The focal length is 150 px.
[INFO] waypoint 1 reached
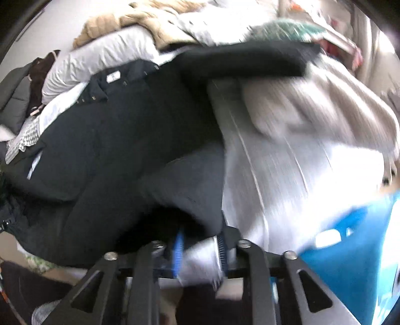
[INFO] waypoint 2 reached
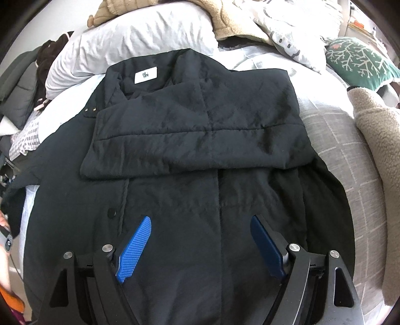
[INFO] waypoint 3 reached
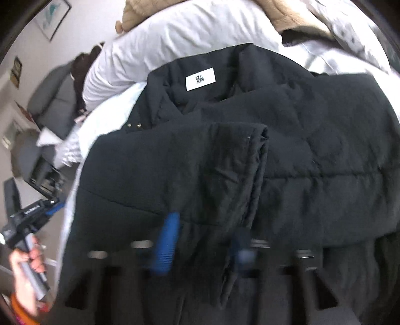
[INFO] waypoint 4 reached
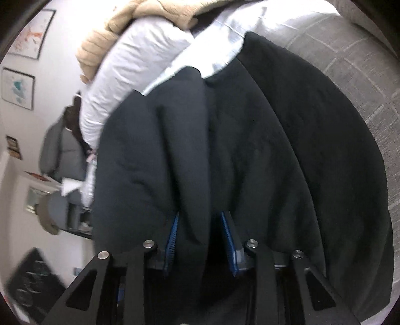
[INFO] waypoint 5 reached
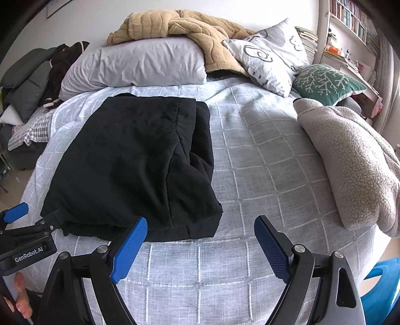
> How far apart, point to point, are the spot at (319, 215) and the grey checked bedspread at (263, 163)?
Roughly 158 mm.
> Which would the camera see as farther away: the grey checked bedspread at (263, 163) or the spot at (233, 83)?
It's the spot at (233, 83).
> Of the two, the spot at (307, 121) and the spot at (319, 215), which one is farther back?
The spot at (307, 121) is the farther one.
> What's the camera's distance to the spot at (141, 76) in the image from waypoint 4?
The spot at (141, 76) in the image from waypoint 4 sits about 397 mm away.
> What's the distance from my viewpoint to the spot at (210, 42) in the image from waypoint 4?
Around 292 mm.
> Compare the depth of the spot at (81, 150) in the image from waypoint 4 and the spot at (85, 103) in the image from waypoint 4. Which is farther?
The spot at (81, 150) in the image from waypoint 4 is further.
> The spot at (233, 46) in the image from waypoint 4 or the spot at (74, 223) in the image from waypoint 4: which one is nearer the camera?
The closer one is the spot at (233, 46) in the image from waypoint 4.
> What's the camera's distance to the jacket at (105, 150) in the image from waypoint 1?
Approximately 292 mm.
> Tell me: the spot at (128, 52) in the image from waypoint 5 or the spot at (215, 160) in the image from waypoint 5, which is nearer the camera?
I'd say the spot at (215, 160) in the image from waypoint 5.
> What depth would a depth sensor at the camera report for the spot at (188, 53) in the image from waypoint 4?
The spot at (188, 53) in the image from waypoint 4 sits about 326 mm away.
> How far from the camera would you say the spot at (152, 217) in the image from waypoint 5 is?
It's about 183 mm away.
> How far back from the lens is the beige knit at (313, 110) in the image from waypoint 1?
Estimated at 137 mm.
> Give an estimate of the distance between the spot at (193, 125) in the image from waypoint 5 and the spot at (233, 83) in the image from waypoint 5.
~455 mm
